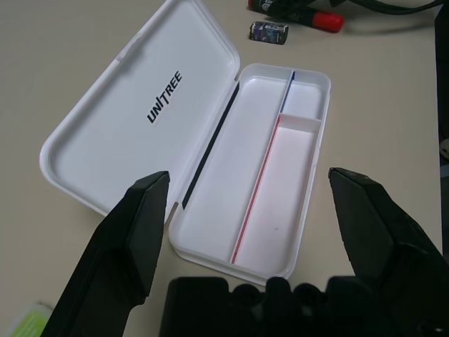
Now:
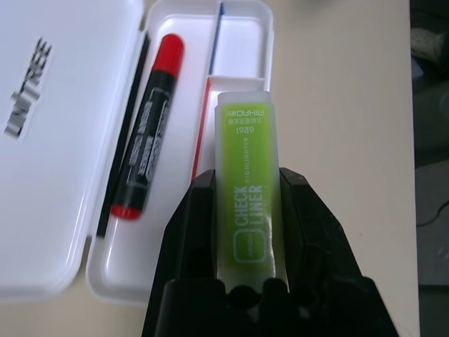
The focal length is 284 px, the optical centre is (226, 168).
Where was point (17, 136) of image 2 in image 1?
[151, 122]
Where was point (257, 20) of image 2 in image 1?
[318, 86]
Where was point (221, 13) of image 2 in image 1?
[293, 78]
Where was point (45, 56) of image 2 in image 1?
[177, 81]
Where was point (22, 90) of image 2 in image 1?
[161, 96]
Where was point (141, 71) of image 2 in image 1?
[230, 104]
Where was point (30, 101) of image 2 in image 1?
[163, 104]
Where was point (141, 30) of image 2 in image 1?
[235, 80]
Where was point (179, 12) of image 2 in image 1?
[262, 74]
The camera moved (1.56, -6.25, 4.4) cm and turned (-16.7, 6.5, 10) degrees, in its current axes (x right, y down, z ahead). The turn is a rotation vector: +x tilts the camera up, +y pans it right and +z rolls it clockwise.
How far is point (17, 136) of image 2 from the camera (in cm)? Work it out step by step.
Match in image 1: (151, 122)
Lens distortion: small
With the camera's turn undone = (151, 122) rotated by (16.7, -6.5, -10) degrees = (91, 46)
Parallax in y = 46 - 136 = -90 px
Pixels from centre = 46 - 168 = -122 px
Depth = (focal length * move down - pixels from centre * move ahead) / parallax = (284 * (-6.25) - (-122) * 4.4) / (-90) = (-1775 - (-536.8)) / (-90) = -1238.2 / (-90) = 13.8 cm
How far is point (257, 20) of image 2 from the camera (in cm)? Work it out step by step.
Match in image 1: (318, 86)
Lens distortion: small
With the camera's turn undone = (318, 86) rotated by (16.7, -6.5, -10) degrees = (269, -25)
Parallax in y = -25 - 20 = -45 px
Pixels from centre = -25 - 168 = -193 px
Depth = (focal length * move down - pixels from centre * move ahead) / parallax = (284 * (-6.25) - (-193) * 4.4) / (-45) = (-1775 - (-849.2)) / (-45) = -925.8 / (-45) = 20.6 cm
